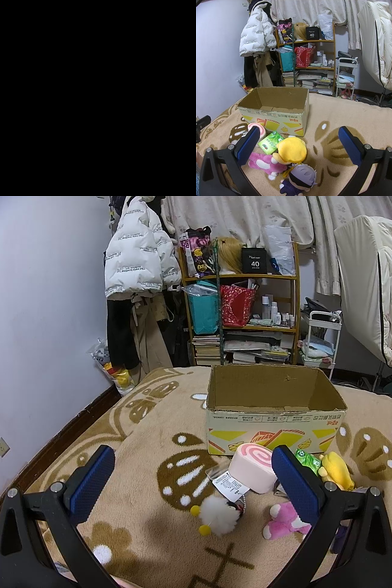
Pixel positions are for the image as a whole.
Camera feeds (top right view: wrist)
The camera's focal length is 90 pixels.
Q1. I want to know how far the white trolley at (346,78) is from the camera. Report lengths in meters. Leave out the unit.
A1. 0.822

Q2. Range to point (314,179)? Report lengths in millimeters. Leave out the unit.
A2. 150

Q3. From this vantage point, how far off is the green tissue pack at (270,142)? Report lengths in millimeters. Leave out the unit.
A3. 240

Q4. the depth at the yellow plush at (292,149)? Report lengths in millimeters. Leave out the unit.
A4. 208

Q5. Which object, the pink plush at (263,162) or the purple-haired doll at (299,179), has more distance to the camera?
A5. pink plush

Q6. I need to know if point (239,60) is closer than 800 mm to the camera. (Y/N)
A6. N.

